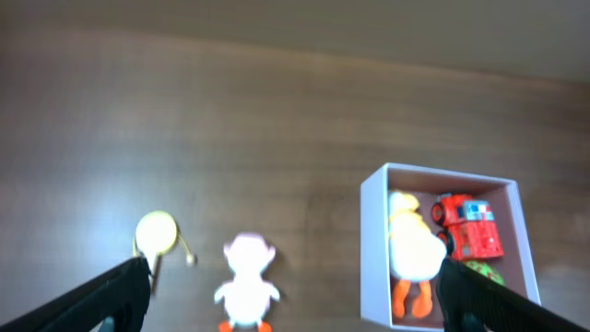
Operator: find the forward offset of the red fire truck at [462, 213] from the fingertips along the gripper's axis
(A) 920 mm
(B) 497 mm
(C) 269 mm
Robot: (C)
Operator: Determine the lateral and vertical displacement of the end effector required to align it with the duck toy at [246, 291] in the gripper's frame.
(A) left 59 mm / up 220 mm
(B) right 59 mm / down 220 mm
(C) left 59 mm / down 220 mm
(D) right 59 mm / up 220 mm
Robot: (C)
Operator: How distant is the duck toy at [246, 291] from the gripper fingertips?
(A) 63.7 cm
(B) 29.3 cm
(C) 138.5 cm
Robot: (B)
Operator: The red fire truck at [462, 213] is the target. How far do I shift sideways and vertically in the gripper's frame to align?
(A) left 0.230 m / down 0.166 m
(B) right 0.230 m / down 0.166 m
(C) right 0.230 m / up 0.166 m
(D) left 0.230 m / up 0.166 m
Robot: (B)
